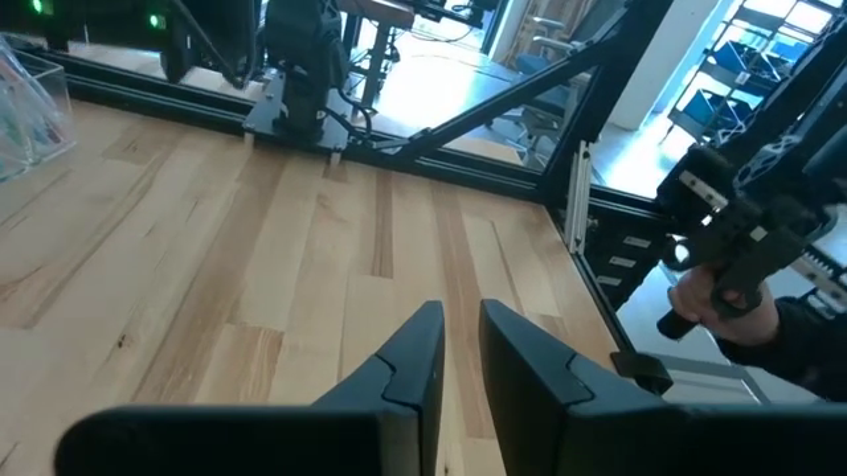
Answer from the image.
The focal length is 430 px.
How much reach is still needed along the approach axis to get level with the handle @ (675, 325)?
A. 10 in B. 6 in C. 3 in
A
Along the hand's own axes, what displacement gets it to the dark sleeve @ (786, 352)?
A. 13 in left, 7 in down, 10 in forward B. 13 in right, 7 in down, 10 in forward C. 13 in left, 7 in up, 10 in forward D. 13 in right, 7 in up, 10 in forward
B
If the end effector should aim straight at the handle @ (675, 325), what in-plane move is needed?
A. 9 in left, 6 in down B. 9 in left, 6 in up C. 9 in right, 6 in down D. 9 in right, 6 in up
C
